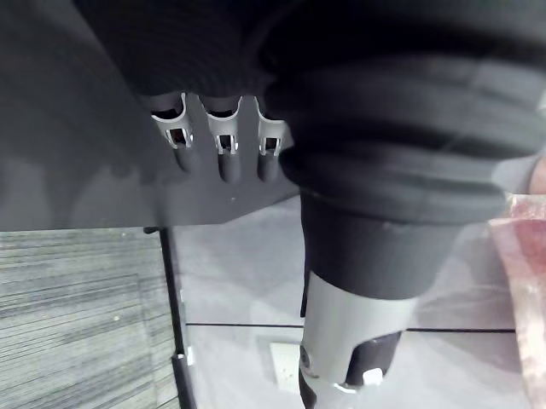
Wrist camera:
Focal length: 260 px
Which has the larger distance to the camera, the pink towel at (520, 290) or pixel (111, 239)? pixel (111, 239)
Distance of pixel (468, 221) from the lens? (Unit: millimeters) 62 mm
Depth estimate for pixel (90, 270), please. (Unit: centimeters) 56.6 cm
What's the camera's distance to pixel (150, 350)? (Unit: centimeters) 62.3 cm
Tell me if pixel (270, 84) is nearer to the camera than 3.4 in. yes
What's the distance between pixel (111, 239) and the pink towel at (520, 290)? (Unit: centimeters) 73.8 cm
